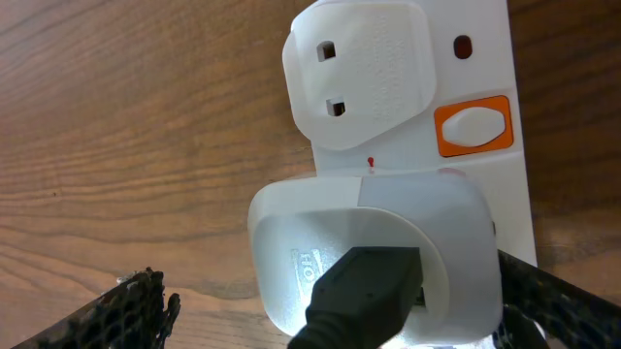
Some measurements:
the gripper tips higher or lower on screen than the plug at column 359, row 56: lower
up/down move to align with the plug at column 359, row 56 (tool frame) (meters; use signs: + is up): 0.06
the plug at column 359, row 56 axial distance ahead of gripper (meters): 0.03
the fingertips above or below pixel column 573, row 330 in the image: above
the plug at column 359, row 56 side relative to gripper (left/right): right
